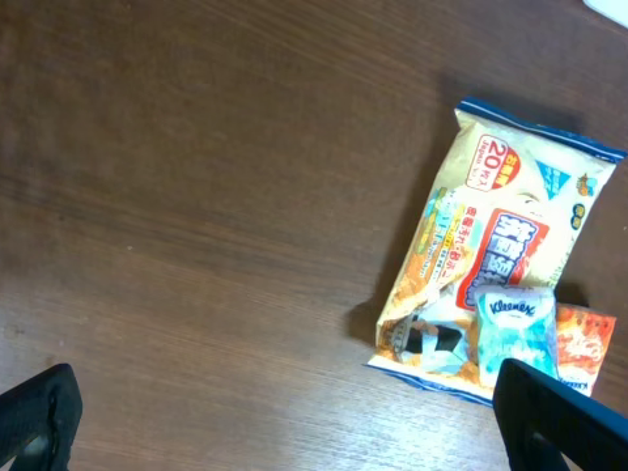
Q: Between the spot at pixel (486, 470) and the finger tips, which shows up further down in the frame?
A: The spot at pixel (486, 470)
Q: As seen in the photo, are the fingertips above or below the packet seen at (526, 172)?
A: Below
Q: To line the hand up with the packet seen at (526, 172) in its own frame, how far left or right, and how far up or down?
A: Right 17.6 centimeters and down 2.3 centimeters
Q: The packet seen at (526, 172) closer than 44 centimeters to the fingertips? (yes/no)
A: Yes
